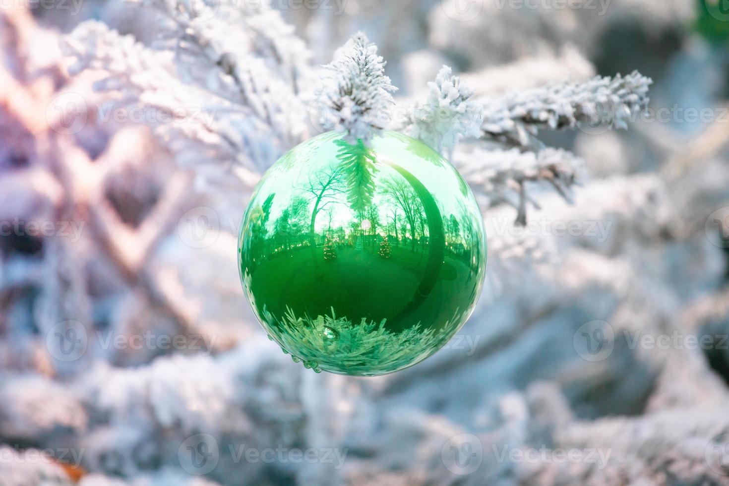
1. What is the distance between the camera and the green christmas ball @ (361, 254)? Roughly is fine. Write numbers in words.
twenty-six centimetres
2. To grasp the green christmas ball @ (361, 254), what opening width is needed? Roughly is fine. Write numbers in words.
eight centimetres
